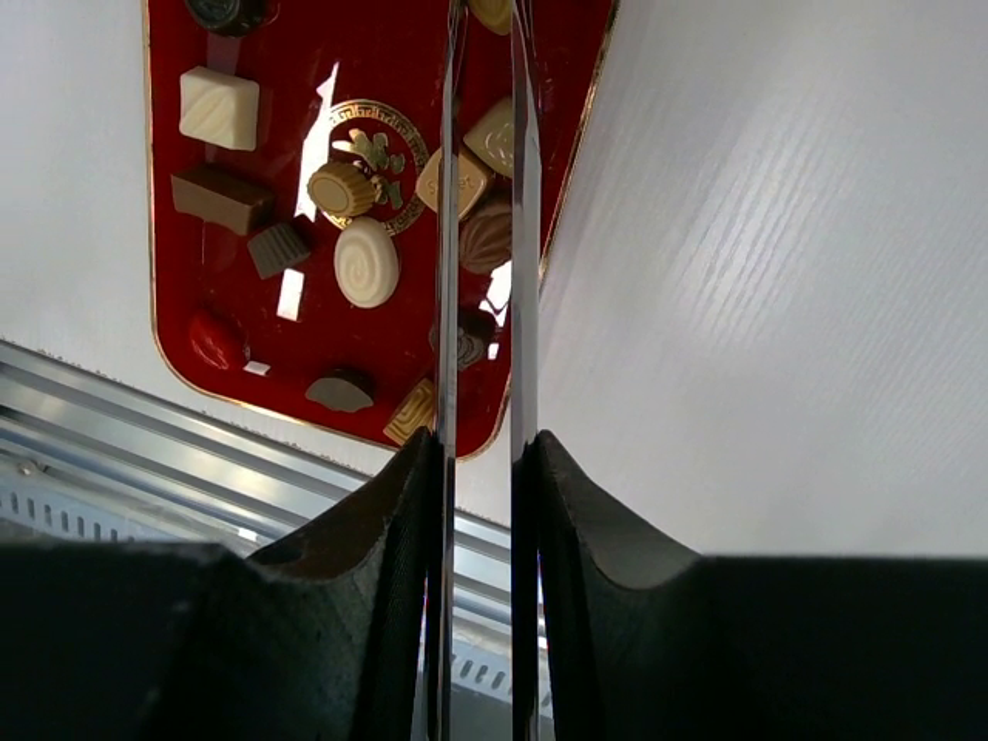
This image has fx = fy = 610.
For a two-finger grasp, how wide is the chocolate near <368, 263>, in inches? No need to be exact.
About 1 inch.

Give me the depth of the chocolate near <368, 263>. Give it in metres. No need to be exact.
About 0.25 metres.

